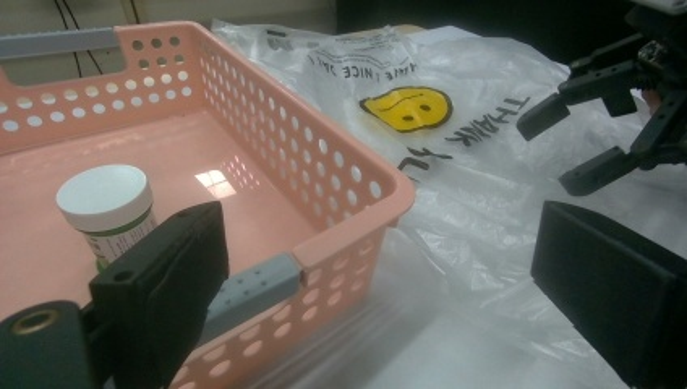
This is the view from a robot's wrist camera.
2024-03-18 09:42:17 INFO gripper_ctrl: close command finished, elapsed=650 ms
[request] Could you estimate how far the pink perforated basket seen at x=324, y=170 is from the camera?
[reply] 21.0cm
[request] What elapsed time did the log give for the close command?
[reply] 650 ms
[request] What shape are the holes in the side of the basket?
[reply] Round or oval
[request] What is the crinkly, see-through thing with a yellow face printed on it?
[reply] It is a plastic bag.
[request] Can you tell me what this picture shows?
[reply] A pink basket with a white-lidded jar inside sits beside a crumpled plastic bag printed with a yellow smiley face, with black gripper parts in view.
